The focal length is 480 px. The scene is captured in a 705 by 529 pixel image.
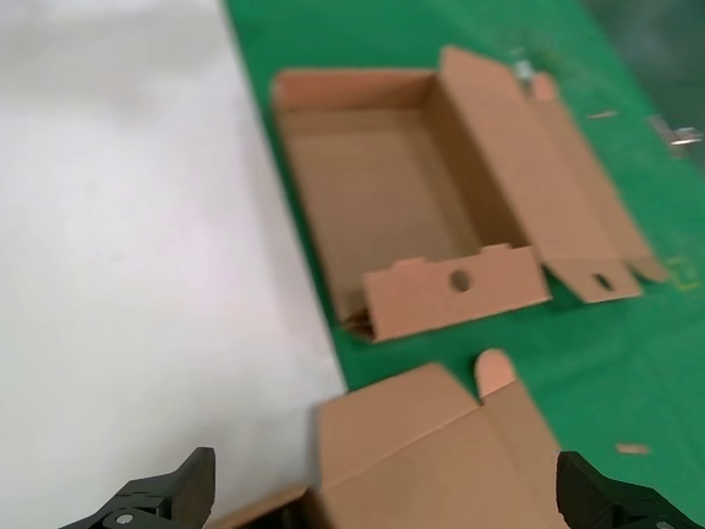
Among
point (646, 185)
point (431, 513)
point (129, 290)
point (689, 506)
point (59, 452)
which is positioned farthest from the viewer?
point (646, 185)

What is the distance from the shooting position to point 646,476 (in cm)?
41.6

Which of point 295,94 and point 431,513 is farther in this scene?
point 295,94

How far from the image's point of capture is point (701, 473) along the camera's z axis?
433mm

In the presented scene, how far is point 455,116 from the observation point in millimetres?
494

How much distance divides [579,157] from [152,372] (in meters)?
0.539

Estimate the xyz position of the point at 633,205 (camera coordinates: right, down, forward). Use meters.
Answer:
(0.346, -0.073, 0.582)

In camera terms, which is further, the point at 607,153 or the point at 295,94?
the point at 607,153

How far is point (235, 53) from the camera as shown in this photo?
19.62 inches

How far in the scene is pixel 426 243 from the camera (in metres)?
0.465

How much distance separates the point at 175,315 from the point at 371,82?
0.988 feet

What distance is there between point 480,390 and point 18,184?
0.396 metres

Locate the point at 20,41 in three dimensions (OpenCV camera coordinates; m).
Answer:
(-0.294, -0.198, 0.419)

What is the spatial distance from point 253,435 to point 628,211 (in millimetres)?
505

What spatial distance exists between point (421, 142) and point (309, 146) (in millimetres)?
131

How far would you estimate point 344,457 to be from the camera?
30.0cm

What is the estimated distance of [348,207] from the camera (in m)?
0.453

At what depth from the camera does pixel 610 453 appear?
0.417 meters

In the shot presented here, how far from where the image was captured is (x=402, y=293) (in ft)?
1.182

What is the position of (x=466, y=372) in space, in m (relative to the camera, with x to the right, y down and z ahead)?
(0.098, 0.093, 0.411)

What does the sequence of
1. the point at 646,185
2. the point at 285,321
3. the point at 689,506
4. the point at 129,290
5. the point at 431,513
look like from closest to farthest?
the point at 431,513, the point at 129,290, the point at 285,321, the point at 689,506, the point at 646,185

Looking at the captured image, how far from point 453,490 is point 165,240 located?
0.925 feet

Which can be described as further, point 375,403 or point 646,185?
point 646,185
